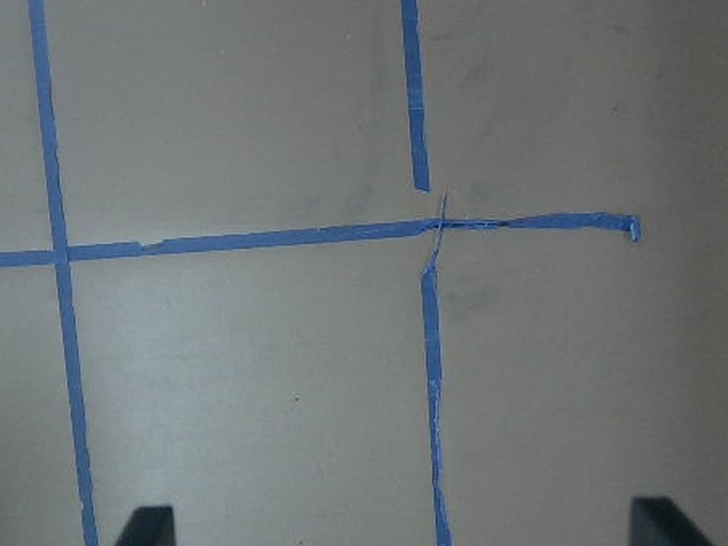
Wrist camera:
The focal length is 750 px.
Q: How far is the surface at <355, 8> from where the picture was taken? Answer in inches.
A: ~18.5 inches
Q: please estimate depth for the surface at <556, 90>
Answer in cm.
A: ~47.2 centimeters
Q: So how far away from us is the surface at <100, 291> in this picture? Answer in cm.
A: ~50.0 centimeters
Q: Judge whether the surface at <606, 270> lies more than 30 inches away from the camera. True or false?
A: false
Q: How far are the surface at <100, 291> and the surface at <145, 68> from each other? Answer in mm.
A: ~152 millimeters
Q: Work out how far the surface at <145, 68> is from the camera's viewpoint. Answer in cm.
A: ~48.0 centimeters
